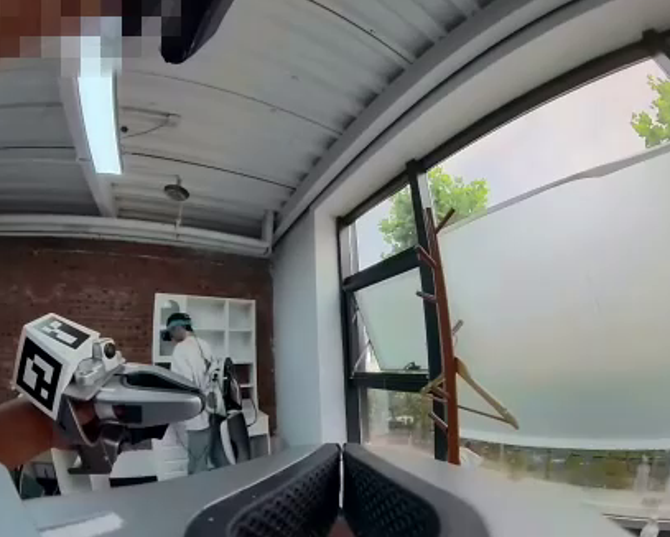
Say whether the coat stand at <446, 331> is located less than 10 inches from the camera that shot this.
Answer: no
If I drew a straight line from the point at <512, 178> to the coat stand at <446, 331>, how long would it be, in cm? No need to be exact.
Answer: I'd say 111 centimeters.
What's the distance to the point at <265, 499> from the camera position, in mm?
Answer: That's 51 millimeters.
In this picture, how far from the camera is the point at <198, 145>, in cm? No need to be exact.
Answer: Around 187 centimeters.
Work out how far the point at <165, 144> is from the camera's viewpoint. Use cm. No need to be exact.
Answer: Its depth is about 176 centimeters.
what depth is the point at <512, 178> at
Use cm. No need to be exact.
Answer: The depth is 121 centimeters.
